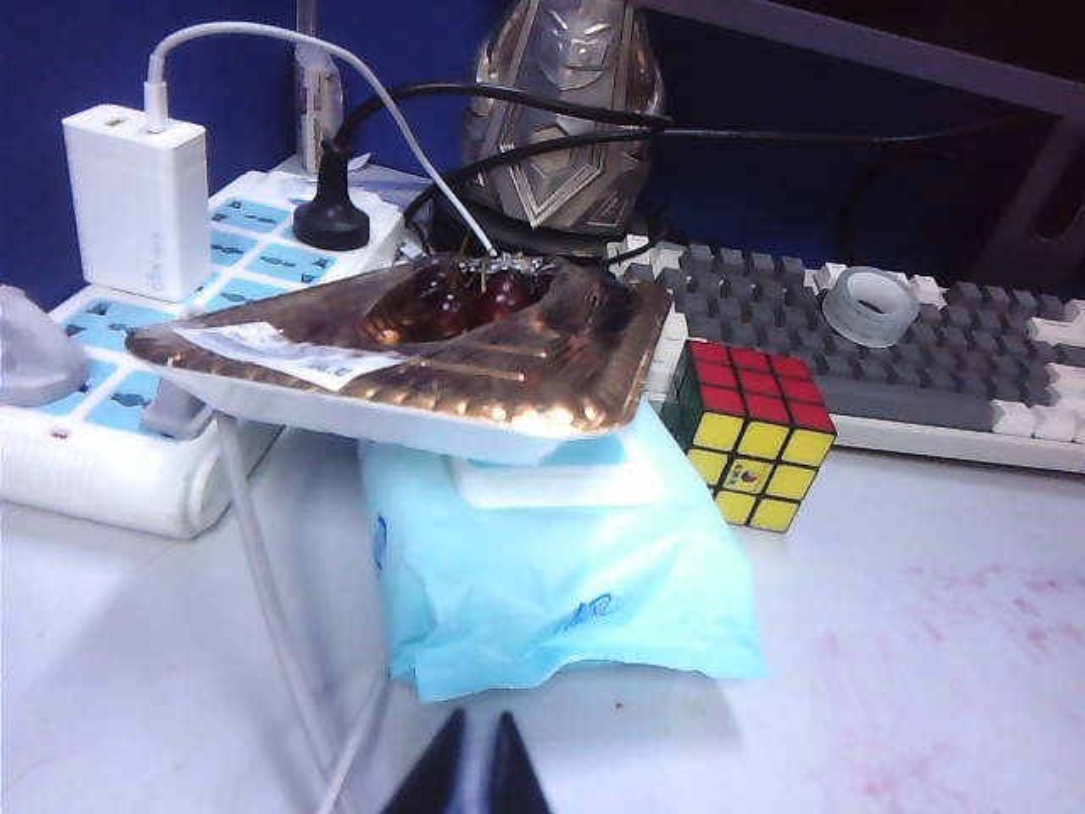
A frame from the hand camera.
> The keyboard at (916, 348) stays put; if you carried the puzzle cube at (750, 433) there, would you move it right or left across the image?
Options: left | right
right
> In terms of the image's left and right, which way does the white charger go to reach the keyboard at (916, 348)?
Options: right | left
right
> To get to the light blue packet in this view, which way must the keyboard at (916, 348) slide, left or right?
Options: left | right
left
> In this wrist-camera shot, is the puzzle cube at (750, 433) to the right or the left of the foil tray at (424, 348)?
Options: left | right
right
> can you tell me if the foil tray at (424, 348) is down or up from the white charger in the picture?
Options: down | up
down
> In this photo, which way must the light blue packet travel vertically to reach the puzzle cube at (750, 433): up or down?
Options: up | down
up
> To get the foil tray at (424, 348) over to the keyboard at (916, 348), would it have to move closer to the camera or farther from the camera?
Options: closer | farther
farther
